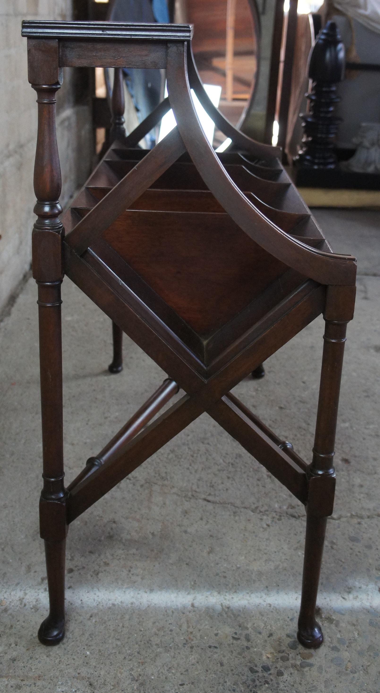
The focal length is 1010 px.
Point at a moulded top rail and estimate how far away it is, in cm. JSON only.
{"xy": [106, 30], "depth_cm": 111.1}
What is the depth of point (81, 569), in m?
1.441
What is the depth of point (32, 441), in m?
1.745
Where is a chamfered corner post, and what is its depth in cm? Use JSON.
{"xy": [49, 326], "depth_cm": 120.5}
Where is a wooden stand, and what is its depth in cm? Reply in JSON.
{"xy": [178, 283], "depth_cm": 128.4}
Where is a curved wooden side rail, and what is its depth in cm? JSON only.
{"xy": [235, 197], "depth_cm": 115.1}
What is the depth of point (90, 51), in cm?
112.4
